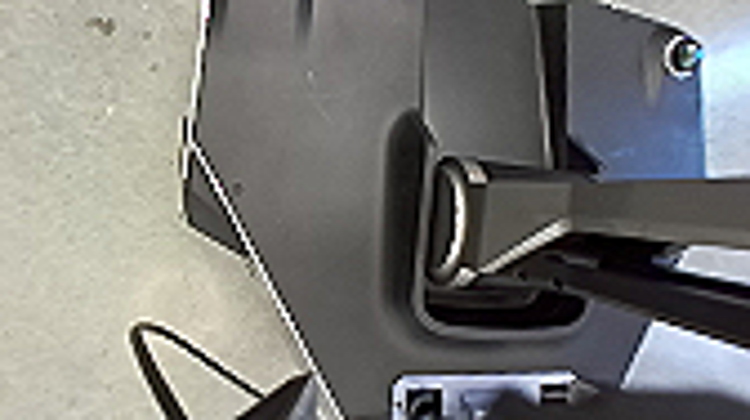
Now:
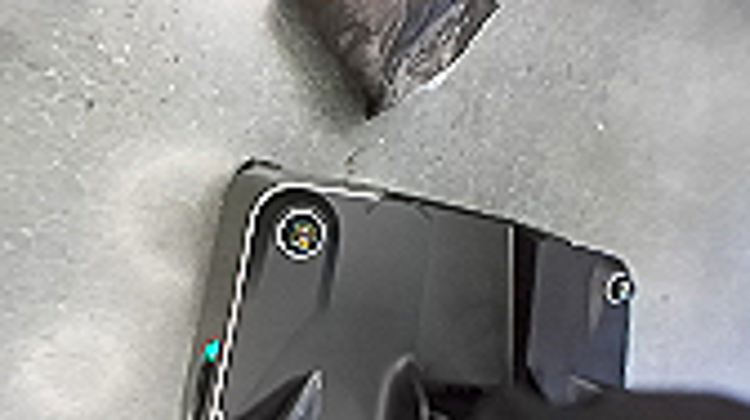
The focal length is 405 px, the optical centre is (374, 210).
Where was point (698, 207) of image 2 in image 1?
out of view
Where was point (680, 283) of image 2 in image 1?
out of view
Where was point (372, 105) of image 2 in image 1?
out of view
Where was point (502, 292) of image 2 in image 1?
[528, 68]
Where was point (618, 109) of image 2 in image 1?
out of view
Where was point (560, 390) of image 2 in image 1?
[614, 168]
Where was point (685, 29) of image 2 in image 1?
out of view
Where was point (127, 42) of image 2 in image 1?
out of view
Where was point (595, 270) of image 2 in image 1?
[648, 37]
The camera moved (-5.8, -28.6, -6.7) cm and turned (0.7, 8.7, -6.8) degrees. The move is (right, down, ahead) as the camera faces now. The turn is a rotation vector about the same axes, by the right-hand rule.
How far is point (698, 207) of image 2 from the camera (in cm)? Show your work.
Same point in image 1: out of view, so can't triangulate
Depth by eye ≈ 127.2 cm
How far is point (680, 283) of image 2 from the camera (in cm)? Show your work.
Same point in image 1: out of view, so can't triangulate
Depth by eye ≈ 126.7 cm
